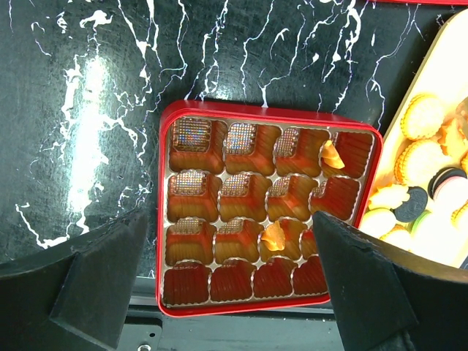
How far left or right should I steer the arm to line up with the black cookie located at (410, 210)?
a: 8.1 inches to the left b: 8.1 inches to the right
b: 8.1 inches to the right
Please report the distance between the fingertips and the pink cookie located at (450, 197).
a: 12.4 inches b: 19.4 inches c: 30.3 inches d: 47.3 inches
a: 12.4 inches
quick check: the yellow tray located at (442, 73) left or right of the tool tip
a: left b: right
b: right
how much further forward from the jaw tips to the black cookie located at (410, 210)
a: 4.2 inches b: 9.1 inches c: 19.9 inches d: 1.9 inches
a: 4.2 inches
